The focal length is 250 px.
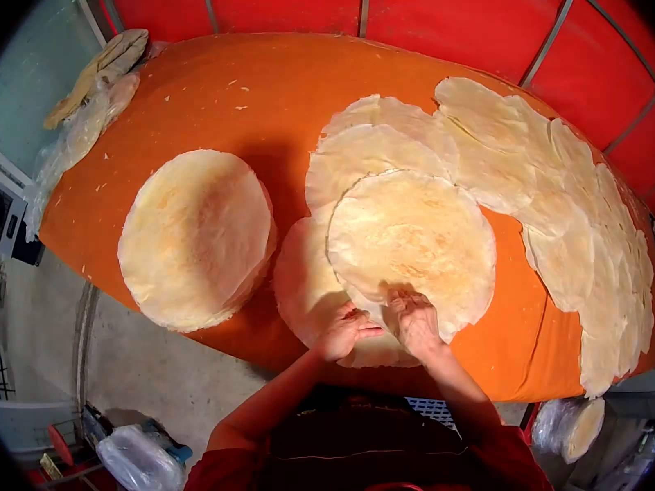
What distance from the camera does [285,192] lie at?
1.779 ft

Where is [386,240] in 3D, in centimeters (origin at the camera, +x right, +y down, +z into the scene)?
(12.0, -1.0, 50.3)

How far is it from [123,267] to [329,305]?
0.467m

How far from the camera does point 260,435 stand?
0.798ft

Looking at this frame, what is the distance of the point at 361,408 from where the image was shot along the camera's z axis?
34.3cm

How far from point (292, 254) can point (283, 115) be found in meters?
0.415

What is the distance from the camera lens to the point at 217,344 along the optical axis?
44.3cm

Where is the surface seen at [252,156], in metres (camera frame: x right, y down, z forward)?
(-0.190, -0.223, 0.587)

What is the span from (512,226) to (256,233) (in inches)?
24.52

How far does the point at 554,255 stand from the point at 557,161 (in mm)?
462

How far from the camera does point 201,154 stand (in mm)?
509

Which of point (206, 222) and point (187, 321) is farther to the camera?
point (206, 222)

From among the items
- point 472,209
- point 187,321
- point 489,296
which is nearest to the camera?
point 187,321

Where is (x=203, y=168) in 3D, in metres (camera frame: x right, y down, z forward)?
(-0.284, -0.176, 0.508)

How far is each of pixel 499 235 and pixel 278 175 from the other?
558 mm

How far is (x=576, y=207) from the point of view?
1.805ft

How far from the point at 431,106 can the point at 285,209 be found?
0.569 metres

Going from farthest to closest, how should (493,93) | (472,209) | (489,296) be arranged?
(493,93) > (472,209) > (489,296)

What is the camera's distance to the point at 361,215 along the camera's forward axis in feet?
1.677

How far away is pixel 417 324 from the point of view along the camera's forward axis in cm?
34.7

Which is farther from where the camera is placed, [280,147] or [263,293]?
[280,147]

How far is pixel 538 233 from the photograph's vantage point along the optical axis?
52.4 cm

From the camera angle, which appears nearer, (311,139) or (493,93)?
(311,139)
